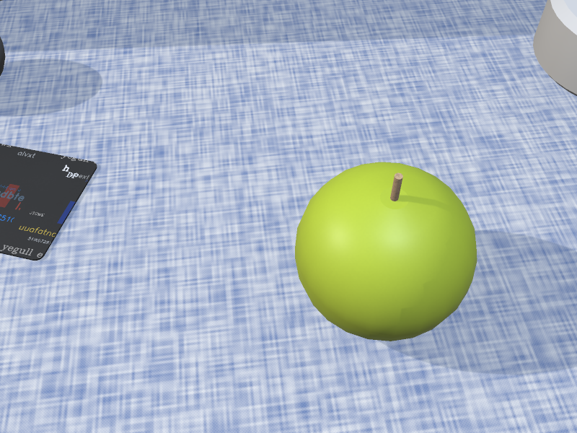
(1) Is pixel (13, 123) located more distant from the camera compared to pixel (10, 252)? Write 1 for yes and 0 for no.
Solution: 1
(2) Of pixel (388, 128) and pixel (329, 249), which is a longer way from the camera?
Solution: pixel (388, 128)
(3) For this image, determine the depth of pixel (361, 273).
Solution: 182mm
